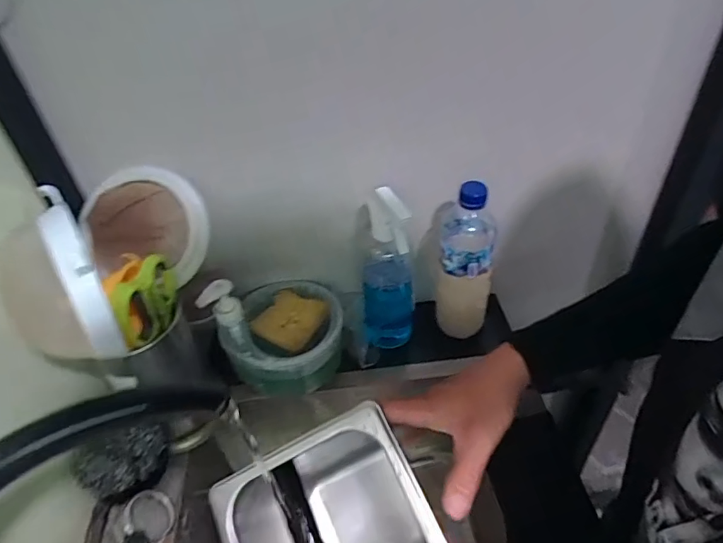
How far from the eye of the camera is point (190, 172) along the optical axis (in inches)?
21.47

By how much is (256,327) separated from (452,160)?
1.039 ft

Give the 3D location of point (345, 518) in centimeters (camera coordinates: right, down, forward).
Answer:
(-1.8, 27.6, 55.1)

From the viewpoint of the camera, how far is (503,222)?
66.5 centimetres

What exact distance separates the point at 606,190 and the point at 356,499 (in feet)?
1.659

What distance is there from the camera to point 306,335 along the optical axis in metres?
0.618

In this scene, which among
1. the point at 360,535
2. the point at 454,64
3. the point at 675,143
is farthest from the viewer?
the point at 675,143

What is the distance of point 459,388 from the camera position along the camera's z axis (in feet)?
1.355

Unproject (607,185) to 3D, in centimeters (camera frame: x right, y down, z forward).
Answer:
(32.6, -11.4, 65.3)

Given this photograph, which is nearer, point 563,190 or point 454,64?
point 454,64

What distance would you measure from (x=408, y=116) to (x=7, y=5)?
37.3cm

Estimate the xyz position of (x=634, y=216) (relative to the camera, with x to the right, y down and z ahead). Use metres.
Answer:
(0.376, -0.076, 0.679)

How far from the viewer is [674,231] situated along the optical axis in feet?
2.000

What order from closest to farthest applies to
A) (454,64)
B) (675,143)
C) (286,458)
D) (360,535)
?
(286,458) < (454,64) < (360,535) < (675,143)

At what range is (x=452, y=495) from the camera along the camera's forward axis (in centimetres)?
37.1

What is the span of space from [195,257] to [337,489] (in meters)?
0.308

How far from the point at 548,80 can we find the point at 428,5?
0.199 metres

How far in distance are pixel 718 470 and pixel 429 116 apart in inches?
15.93

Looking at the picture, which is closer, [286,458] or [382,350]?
[286,458]

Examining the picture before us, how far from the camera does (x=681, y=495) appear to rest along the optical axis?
12.83 inches

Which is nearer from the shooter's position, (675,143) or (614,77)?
(614,77)

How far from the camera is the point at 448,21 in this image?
44.0cm

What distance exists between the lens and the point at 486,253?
0.569 meters
